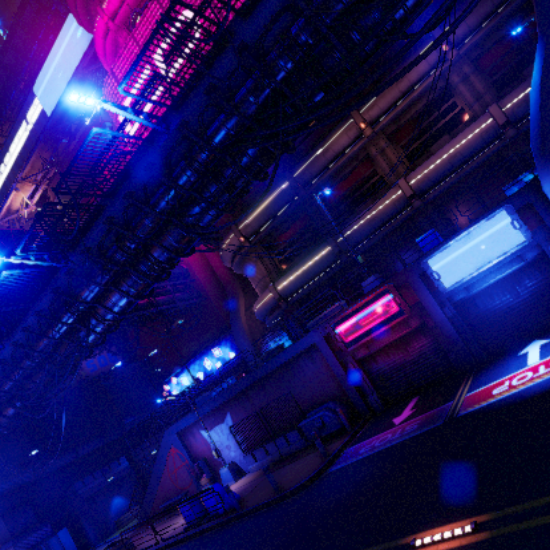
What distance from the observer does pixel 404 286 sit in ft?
58.4

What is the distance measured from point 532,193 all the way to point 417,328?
682 centimetres

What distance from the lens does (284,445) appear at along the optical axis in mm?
21234

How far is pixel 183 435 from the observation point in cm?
2593

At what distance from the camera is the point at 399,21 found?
42.6 feet

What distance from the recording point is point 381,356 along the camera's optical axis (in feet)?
63.1

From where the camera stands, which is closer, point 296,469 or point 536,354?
point 536,354

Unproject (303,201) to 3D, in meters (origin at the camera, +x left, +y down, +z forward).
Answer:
(-1.82, -4.32, 26.36)

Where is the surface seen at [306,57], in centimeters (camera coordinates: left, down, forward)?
(-98, -637, 1335)

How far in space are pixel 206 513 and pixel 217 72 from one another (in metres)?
17.6

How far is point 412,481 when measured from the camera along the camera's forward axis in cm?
928

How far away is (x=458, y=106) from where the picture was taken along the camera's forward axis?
21.7 metres

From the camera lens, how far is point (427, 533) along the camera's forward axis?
6821 mm

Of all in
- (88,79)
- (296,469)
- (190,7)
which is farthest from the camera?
(88,79)

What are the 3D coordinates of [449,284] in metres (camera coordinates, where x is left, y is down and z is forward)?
(-6.94, 0.46, 16.51)

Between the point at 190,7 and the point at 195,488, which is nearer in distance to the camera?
the point at 190,7

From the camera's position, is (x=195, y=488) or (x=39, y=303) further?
(x=195, y=488)

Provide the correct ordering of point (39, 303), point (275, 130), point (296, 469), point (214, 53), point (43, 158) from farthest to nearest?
point (43, 158) > point (39, 303) > point (296, 469) > point (275, 130) > point (214, 53)

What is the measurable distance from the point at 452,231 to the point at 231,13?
57.5 feet

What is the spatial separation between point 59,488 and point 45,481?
1219 mm

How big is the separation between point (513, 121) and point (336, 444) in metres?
16.5

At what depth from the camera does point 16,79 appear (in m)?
48.8

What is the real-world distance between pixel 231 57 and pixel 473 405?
12.4 metres
